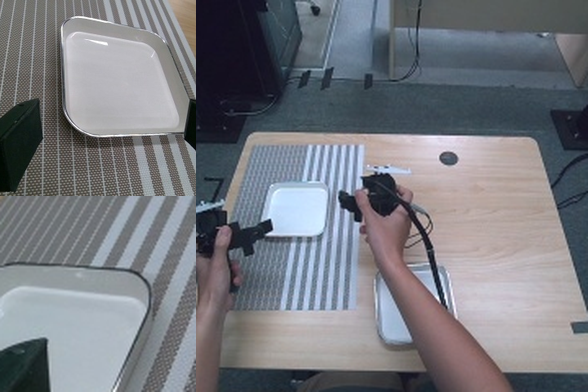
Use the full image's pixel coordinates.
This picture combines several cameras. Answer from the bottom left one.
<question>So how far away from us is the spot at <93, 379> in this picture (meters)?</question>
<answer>0.23 m.</answer>
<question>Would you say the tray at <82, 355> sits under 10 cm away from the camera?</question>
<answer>No.</answer>
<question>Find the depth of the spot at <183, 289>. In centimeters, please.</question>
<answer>24 cm.</answer>
